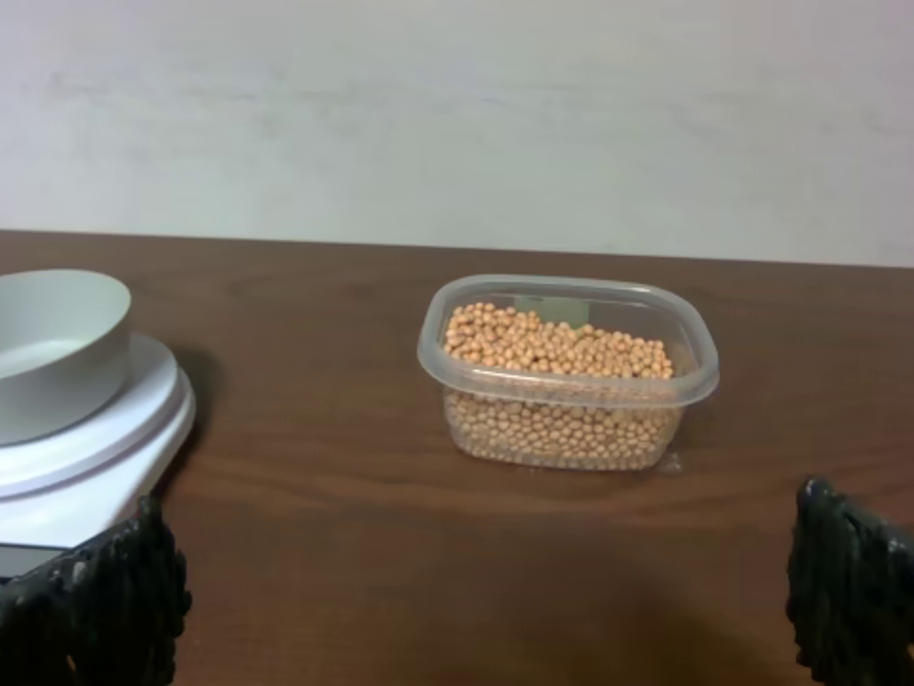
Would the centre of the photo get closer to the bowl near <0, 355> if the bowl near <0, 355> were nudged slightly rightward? yes
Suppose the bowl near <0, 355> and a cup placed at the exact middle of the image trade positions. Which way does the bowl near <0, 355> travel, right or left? right
